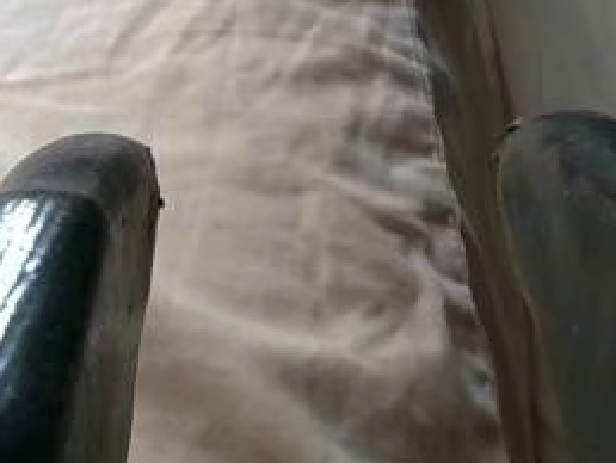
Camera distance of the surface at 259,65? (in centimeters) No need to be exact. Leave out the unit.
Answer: 26
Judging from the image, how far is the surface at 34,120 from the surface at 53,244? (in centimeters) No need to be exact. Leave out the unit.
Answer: 19
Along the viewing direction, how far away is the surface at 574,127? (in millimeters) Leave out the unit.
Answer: 93
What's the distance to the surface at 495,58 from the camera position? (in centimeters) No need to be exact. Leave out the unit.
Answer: 44
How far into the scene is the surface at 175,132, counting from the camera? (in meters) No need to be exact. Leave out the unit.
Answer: 0.24
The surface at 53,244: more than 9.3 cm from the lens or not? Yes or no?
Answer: no
